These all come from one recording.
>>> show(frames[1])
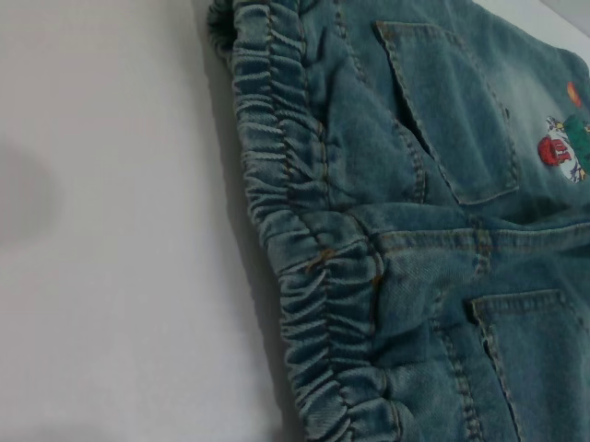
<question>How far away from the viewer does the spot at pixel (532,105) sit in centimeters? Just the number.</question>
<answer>45.0</answer>
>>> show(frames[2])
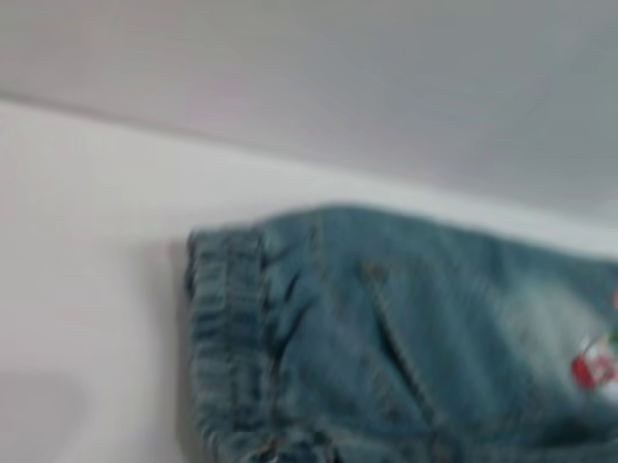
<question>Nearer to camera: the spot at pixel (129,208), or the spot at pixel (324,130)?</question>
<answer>spot at pixel (129,208)</answer>
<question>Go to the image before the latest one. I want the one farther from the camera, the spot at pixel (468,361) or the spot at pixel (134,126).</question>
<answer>spot at pixel (468,361)</answer>
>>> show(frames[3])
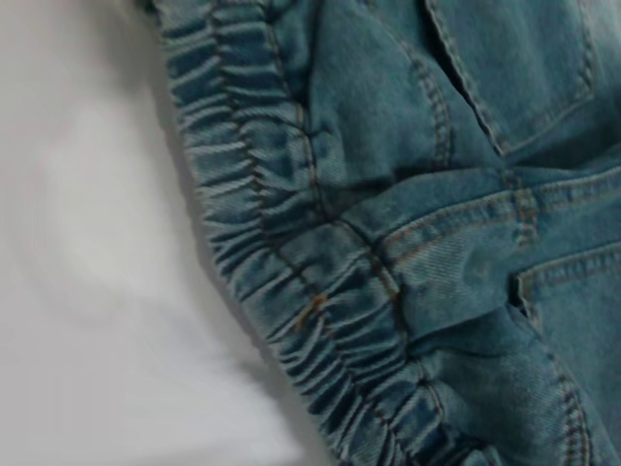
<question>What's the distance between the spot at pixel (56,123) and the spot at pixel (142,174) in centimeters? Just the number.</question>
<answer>3.1</answer>
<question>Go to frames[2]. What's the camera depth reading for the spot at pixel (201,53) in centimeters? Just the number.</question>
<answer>33.6</answer>
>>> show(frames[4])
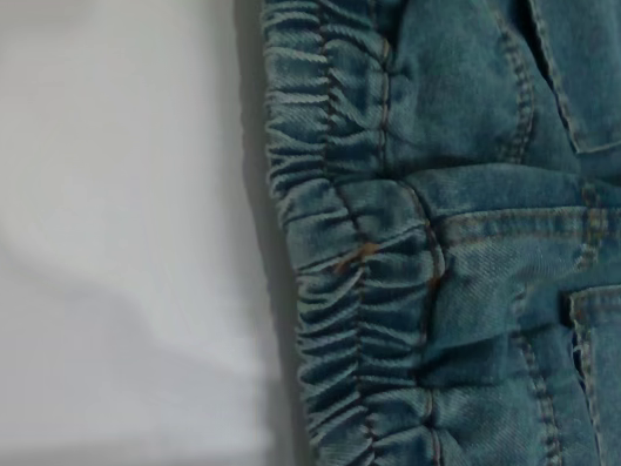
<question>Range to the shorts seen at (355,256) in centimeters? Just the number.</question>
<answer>20.1</answer>
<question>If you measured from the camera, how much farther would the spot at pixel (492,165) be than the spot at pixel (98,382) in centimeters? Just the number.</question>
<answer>5.5</answer>
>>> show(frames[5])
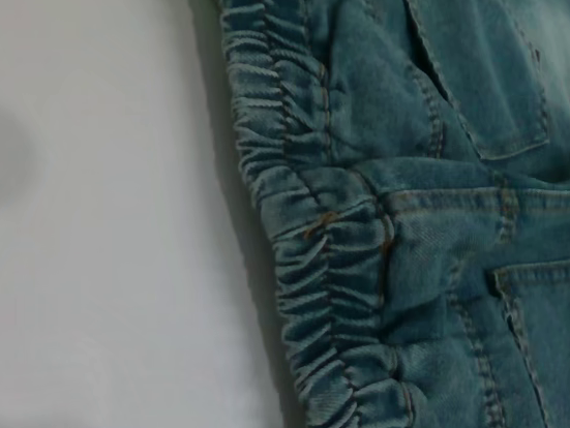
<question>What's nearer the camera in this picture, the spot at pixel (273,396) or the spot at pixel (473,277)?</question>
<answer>spot at pixel (273,396)</answer>
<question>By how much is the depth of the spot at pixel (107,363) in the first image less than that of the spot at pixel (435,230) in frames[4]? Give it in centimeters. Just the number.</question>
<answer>4.1</answer>
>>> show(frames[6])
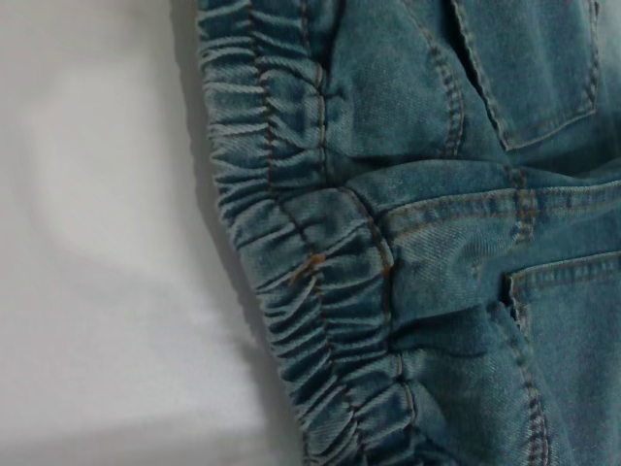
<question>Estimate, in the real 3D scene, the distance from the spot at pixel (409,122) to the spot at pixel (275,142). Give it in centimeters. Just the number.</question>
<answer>5.7</answer>
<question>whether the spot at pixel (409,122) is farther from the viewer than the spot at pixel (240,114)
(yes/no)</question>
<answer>yes</answer>
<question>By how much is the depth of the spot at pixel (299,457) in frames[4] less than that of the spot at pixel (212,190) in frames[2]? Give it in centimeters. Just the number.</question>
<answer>14.6</answer>
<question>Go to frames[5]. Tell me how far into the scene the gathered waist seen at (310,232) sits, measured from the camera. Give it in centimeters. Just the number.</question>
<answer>20.8</answer>
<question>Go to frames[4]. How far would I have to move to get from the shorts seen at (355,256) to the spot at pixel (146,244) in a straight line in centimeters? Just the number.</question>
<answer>5.7</answer>
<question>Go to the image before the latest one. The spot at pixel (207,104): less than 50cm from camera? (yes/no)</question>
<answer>yes</answer>
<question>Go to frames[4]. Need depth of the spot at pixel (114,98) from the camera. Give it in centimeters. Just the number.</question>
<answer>18.4</answer>
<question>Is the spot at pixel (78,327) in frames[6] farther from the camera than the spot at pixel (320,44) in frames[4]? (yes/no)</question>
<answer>no</answer>
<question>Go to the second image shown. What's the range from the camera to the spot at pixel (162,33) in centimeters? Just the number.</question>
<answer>32.0</answer>
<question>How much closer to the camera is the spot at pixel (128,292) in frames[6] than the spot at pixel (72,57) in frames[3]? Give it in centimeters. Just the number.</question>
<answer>2.7</answer>
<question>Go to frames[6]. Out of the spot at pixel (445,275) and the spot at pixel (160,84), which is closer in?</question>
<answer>spot at pixel (160,84)</answer>
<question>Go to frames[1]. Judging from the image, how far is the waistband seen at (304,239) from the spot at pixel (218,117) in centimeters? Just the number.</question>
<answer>6.5</answer>
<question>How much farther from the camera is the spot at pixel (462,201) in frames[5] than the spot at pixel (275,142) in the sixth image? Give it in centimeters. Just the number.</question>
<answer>6.0</answer>
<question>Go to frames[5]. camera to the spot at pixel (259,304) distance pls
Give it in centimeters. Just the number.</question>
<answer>21.1</answer>
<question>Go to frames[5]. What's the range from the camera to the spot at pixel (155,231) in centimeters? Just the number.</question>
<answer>19.3</answer>
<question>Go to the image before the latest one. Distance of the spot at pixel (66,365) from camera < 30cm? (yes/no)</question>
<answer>yes</answer>
